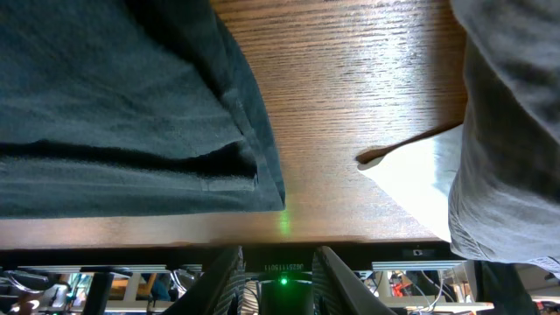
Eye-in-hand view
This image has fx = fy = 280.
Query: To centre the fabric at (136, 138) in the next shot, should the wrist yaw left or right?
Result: Left.
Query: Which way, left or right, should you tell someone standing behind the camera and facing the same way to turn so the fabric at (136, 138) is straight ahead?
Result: Left.
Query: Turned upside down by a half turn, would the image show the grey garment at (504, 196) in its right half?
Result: No.
